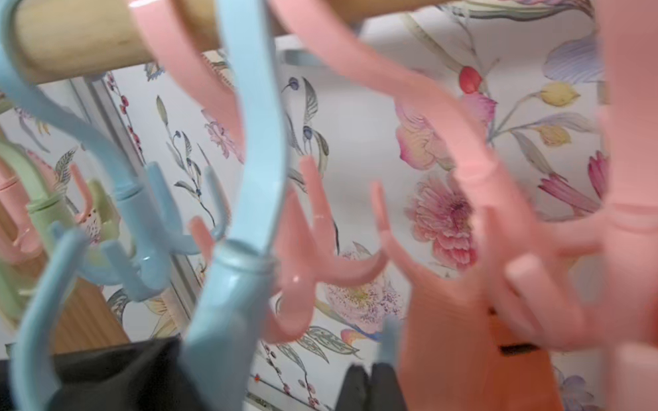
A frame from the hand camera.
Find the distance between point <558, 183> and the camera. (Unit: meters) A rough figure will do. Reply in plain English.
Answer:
From the lens, point <558, 183> is about 0.30 meters away.
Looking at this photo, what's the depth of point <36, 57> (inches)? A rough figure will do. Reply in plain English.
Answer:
Point <36, 57> sits 5 inches from the camera.
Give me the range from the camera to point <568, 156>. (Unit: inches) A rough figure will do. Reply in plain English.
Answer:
From the lens, point <568, 156> is about 11 inches away.
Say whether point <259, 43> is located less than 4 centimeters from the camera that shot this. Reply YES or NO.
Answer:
NO
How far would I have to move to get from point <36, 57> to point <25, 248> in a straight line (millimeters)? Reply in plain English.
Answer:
In the real scene, point <36, 57> and point <25, 248> are separated by 154 millimeters, point to point.
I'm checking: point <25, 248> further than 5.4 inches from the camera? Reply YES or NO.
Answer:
YES
